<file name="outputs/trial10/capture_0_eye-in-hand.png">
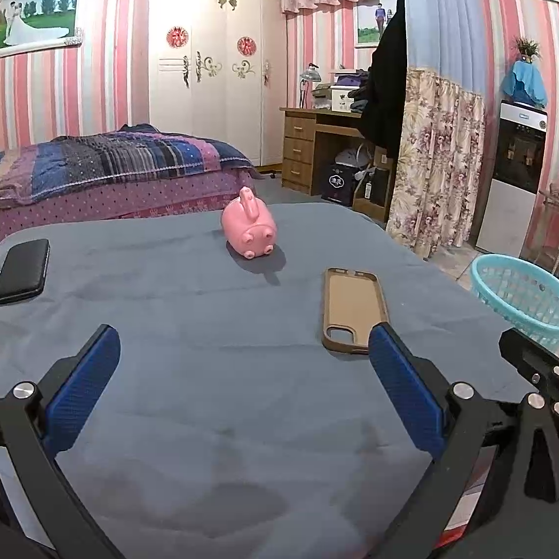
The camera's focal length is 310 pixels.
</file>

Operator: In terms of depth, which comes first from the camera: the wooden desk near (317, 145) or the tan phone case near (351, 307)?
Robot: the tan phone case
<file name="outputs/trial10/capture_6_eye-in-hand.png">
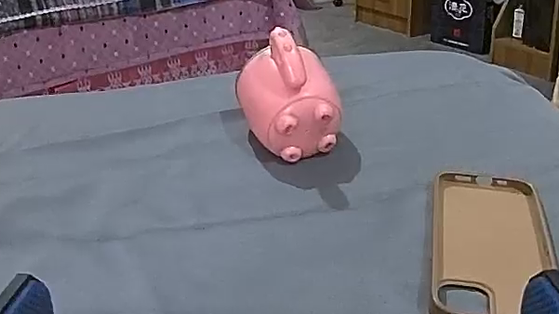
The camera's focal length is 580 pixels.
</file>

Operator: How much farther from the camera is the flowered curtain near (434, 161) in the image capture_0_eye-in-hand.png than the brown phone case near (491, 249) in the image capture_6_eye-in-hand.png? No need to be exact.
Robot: 82 cm
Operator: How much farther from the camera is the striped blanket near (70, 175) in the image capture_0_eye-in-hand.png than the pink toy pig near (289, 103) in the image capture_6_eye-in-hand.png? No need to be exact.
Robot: 63 cm
